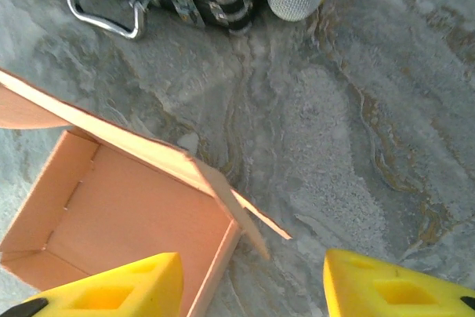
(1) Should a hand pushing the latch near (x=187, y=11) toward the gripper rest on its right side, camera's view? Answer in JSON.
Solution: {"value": "no"}
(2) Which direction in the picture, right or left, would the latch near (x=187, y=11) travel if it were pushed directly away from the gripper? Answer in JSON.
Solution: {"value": "left"}
